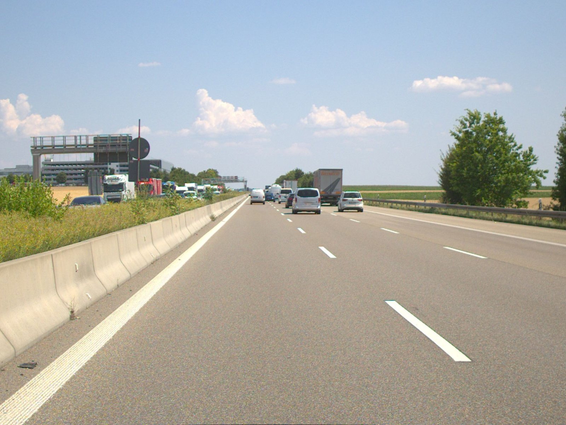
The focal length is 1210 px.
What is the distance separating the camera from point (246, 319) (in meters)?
14.9

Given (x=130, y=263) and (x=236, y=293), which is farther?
(x=130, y=263)

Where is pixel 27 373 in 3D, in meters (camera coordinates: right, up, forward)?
(-2.18, -1.36, 10.28)

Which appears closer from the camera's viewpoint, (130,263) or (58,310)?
(58,310)

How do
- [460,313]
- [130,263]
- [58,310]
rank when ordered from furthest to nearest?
1. [130,263]
2. [460,313]
3. [58,310]

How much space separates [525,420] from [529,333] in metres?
5.35

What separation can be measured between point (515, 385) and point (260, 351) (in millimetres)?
2947

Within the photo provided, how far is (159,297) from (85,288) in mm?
1982

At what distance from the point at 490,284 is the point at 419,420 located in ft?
41.8

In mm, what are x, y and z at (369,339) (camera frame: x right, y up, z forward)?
(924, -1337, 12905)

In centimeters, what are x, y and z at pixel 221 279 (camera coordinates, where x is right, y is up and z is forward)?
(-110, -118, 2154)

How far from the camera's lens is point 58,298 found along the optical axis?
13950 millimetres

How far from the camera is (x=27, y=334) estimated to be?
11640mm

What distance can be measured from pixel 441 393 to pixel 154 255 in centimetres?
1633

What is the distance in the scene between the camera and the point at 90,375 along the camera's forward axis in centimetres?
1025

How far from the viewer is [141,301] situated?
17.1m

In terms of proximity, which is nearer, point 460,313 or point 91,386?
point 91,386

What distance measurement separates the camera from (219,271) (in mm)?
23756

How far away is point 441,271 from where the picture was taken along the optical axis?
79.4 feet

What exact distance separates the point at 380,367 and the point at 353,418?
8.45 ft

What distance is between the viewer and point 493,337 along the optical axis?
43.3ft

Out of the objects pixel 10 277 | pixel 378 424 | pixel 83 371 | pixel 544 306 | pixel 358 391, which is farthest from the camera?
pixel 544 306

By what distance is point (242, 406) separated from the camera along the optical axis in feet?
28.8
